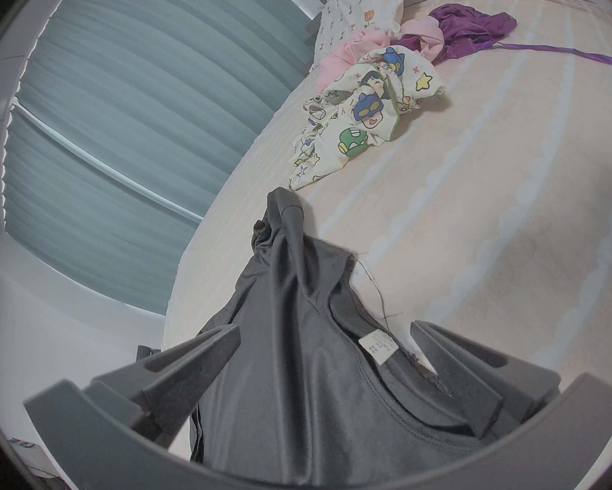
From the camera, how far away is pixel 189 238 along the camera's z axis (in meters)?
1.59

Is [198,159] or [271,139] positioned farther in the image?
[198,159]

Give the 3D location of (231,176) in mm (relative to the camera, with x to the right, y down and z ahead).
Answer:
(-456, -402, 1052)

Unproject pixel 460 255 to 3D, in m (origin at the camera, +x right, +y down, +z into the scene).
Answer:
(0.113, 0.010, 0.111)

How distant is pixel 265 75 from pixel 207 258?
1.31m

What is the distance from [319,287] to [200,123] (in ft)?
4.90

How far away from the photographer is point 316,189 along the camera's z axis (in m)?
0.28

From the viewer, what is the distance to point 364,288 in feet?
0.53

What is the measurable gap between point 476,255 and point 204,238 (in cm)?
95.4

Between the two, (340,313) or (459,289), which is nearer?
(459,289)

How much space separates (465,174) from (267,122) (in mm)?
1474

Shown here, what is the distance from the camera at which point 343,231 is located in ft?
0.68

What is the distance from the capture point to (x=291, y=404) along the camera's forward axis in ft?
0.51

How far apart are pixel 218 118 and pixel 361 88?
1.37 metres

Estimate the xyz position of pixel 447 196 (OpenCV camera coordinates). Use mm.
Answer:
(121, -40, 132)

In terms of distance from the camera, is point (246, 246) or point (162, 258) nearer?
point (246, 246)

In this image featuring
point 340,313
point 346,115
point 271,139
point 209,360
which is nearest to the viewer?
point 209,360

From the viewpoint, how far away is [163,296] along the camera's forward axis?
1.91 meters

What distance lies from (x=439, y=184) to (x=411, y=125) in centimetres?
10.7

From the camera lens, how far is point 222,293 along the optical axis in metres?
0.41

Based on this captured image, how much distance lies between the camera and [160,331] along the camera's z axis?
6.166ft

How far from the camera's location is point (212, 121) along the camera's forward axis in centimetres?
111.1

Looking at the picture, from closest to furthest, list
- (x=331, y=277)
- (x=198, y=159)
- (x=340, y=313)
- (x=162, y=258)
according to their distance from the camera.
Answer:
1. (x=340, y=313)
2. (x=331, y=277)
3. (x=198, y=159)
4. (x=162, y=258)
